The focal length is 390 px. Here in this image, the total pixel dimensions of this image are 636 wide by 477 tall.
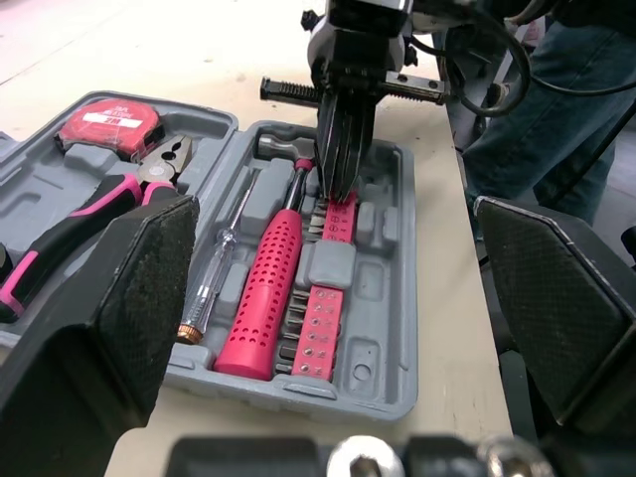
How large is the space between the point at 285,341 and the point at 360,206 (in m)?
0.101

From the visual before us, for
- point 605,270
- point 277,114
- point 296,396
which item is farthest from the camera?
point 277,114

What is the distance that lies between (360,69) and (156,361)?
20.3cm

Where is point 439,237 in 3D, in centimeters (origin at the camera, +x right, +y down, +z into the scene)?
(8.3, -0.1, 26.2)

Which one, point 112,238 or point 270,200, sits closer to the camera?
point 112,238

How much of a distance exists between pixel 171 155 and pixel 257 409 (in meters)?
0.170

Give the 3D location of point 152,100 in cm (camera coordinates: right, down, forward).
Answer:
(-12.3, -10.2, 28.4)

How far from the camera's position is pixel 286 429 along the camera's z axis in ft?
0.524

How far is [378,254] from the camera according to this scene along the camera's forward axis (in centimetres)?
22.3

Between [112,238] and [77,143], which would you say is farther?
[77,143]

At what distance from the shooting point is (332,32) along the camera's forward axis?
213mm

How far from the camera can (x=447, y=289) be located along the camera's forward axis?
0.752 ft

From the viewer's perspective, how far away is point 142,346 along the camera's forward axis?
6.6cm

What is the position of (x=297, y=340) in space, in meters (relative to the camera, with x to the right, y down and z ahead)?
(-0.009, 0.046, 0.176)

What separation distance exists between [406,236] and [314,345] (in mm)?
89

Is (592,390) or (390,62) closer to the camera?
(592,390)

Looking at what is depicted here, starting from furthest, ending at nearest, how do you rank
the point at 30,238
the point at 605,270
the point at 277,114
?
the point at 277,114 → the point at 30,238 → the point at 605,270

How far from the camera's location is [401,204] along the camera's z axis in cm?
24.3

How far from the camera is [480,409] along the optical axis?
17.5 cm

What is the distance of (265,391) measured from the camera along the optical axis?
15.1 cm

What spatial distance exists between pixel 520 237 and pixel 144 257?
74 millimetres

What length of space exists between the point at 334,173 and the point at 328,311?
88 mm

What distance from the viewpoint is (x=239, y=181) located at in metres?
0.241
